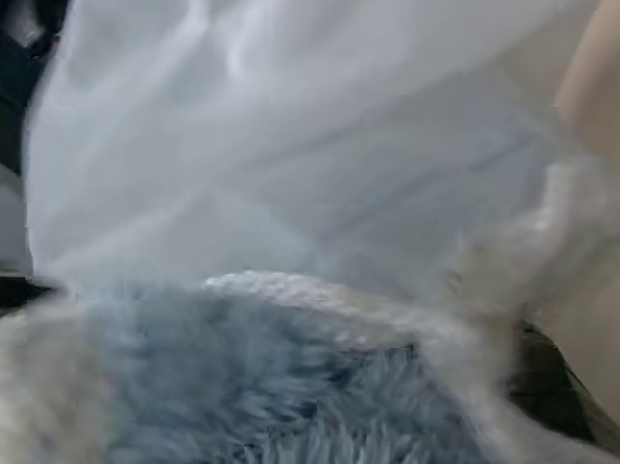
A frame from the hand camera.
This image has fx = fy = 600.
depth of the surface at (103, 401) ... 2.6 inches
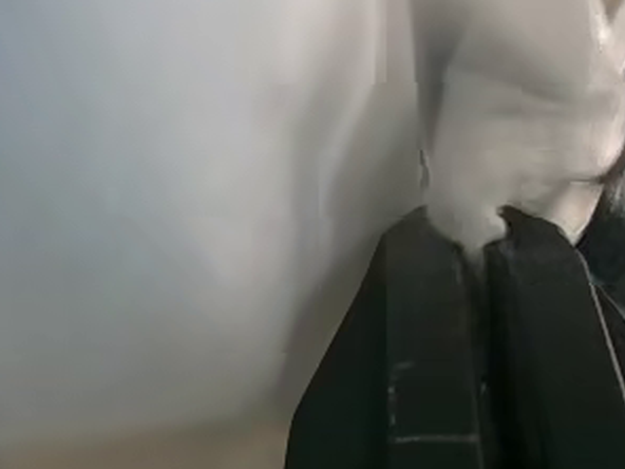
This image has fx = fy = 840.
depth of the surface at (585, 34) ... 3.2 inches
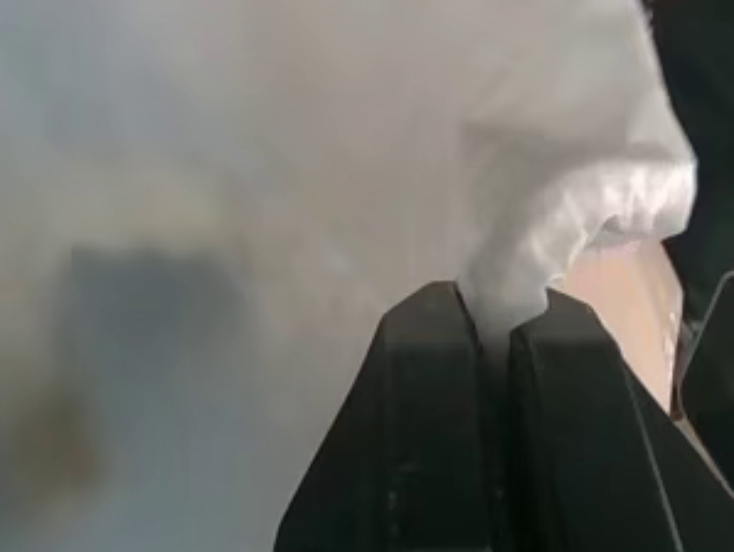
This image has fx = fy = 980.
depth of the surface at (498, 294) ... 3.3 inches
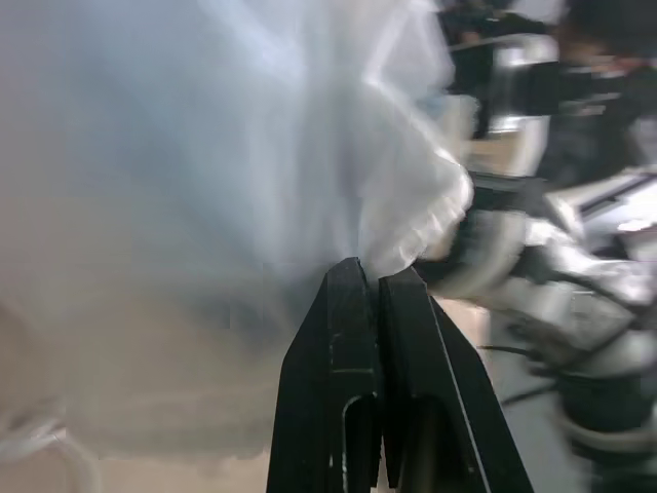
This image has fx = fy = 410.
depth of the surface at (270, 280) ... 3.6 inches
